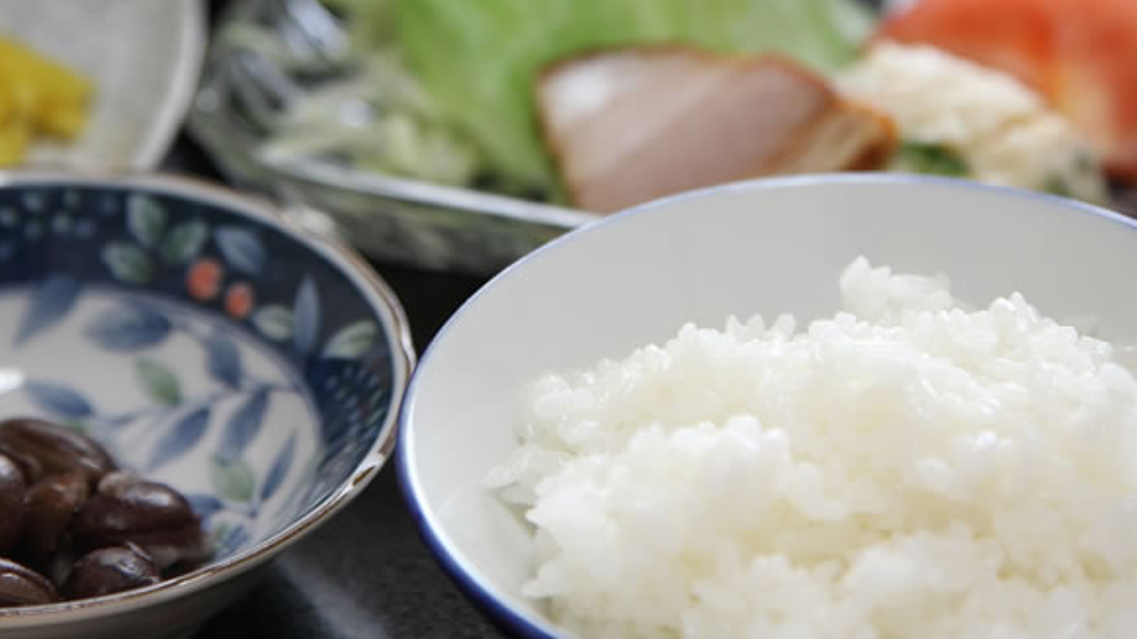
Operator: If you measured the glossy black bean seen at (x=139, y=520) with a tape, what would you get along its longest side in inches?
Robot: 0.6 inches
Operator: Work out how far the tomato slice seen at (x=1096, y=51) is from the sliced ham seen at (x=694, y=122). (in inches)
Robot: 2.9 inches
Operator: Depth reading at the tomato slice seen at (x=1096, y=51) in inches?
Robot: 17.1 inches
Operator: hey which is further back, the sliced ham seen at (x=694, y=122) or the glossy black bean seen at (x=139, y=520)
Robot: The sliced ham
